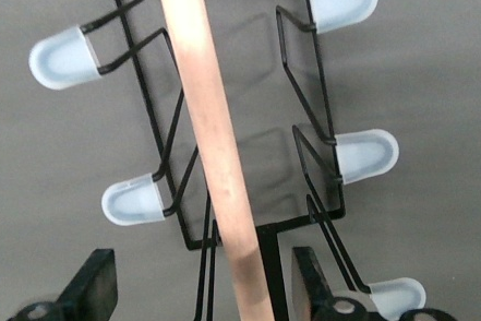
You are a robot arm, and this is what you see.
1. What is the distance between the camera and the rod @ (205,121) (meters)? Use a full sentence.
The z-distance from the camera to the rod @ (205,121) is 0.146m.
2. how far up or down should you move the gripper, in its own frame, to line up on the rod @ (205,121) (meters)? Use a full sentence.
To bring the jaws onto the rod @ (205,121) vertically in the wrist view, the gripper should travel 0.065m up.
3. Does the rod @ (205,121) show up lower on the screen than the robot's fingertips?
No.
